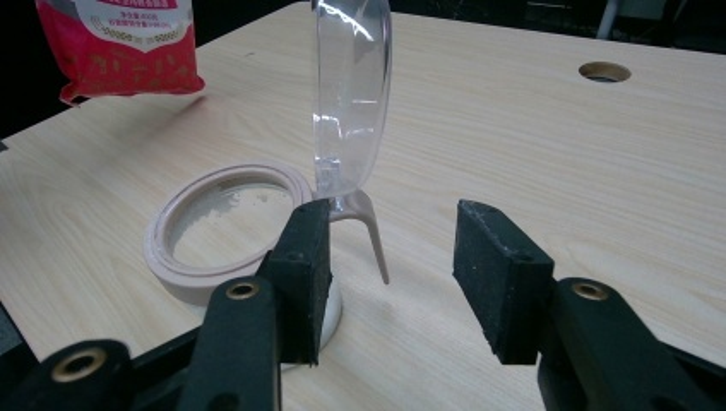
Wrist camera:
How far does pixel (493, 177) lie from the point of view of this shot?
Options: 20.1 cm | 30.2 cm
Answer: 30.2 cm
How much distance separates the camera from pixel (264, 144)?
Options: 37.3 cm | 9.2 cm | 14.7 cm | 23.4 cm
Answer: 37.3 cm
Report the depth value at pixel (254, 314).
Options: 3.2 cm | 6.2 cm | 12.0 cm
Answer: 6.2 cm
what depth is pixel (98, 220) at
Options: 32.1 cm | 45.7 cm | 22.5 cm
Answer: 32.1 cm
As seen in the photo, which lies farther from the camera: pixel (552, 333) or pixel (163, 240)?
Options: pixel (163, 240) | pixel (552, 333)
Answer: pixel (163, 240)
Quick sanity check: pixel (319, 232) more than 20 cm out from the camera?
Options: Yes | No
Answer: No
